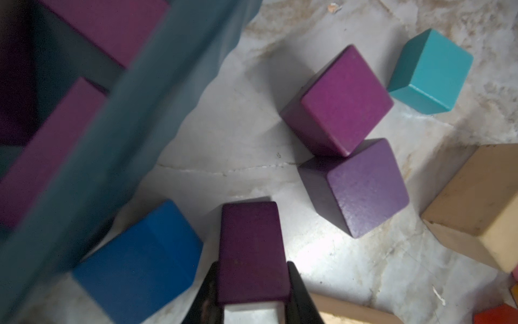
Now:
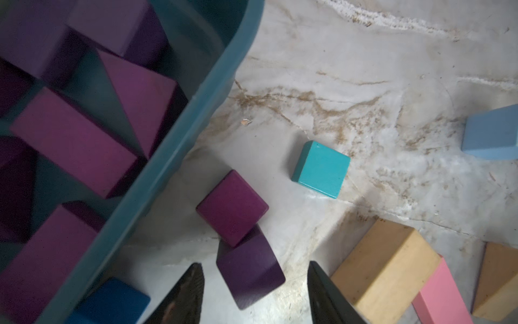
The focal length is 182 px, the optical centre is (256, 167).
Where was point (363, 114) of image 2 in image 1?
[477, 7]
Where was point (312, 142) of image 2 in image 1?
[429, 32]
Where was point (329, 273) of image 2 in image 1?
[419, 210]
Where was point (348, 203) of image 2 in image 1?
[449, 126]
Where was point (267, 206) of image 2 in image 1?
[389, 105]
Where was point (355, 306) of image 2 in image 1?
[481, 237]
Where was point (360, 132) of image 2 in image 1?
[471, 32]
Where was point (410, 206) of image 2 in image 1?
[515, 133]
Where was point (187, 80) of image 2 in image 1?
out of view
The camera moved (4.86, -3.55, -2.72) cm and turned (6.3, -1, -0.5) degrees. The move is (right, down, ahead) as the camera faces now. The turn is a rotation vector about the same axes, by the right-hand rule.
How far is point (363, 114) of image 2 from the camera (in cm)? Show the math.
Same point in image 1: (477, 7)
Lens distortion: small, but non-square pixels can throw off triangulation
Estimated depth ~ 13.9 cm
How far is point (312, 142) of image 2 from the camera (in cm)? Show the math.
Same point in image 1: (429, 32)
Lens distortion: small, but non-square pixels can throw off triangulation
Estimated depth ~ 11.9 cm
